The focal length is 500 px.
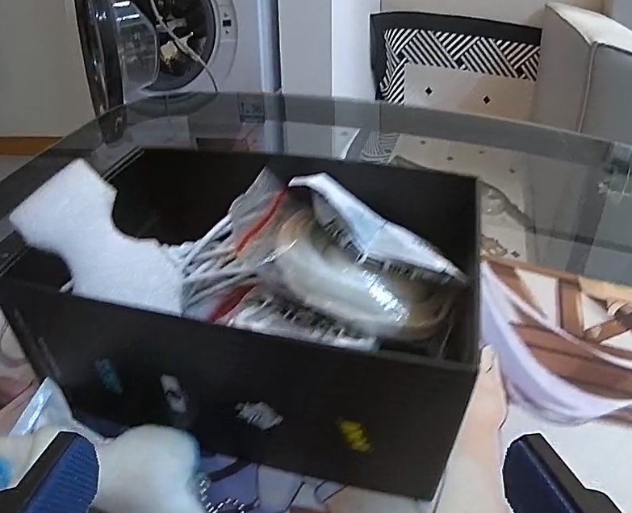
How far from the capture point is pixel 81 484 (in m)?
0.091

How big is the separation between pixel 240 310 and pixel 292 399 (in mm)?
46

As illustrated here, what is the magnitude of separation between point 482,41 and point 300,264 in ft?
4.865

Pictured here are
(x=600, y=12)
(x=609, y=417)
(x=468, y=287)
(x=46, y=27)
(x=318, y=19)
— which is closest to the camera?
(x=468, y=287)

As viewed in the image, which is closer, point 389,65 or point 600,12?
point 600,12

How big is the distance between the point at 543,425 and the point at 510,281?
100mm

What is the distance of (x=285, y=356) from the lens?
0.448 feet

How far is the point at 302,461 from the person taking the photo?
167 millimetres

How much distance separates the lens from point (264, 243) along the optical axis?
18.9cm

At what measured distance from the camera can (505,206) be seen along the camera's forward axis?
37.5 centimetres

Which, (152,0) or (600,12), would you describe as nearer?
(152,0)

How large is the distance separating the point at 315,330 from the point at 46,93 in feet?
5.613

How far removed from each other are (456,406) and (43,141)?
1.867 metres

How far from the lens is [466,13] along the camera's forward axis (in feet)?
4.522

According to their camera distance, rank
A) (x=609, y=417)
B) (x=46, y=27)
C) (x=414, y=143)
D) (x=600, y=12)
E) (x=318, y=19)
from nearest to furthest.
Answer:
(x=609, y=417) < (x=414, y=143) < (x=318, y=19) < (x=600, y=12) < (x=46, y=27)

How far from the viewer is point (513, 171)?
42.9cm

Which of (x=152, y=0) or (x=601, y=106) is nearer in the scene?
(x=601, y=106)

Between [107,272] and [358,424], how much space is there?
0.336 ft

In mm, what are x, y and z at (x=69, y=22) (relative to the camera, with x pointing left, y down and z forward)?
(692, -688, 1182)

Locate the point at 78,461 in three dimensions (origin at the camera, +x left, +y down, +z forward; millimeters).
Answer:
(52, 44, 92)

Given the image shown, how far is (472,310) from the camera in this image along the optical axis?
0.142 metres

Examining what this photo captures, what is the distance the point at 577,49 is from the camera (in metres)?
0.784

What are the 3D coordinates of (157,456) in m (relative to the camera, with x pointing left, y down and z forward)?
(0.050, 0.063, 0.142)
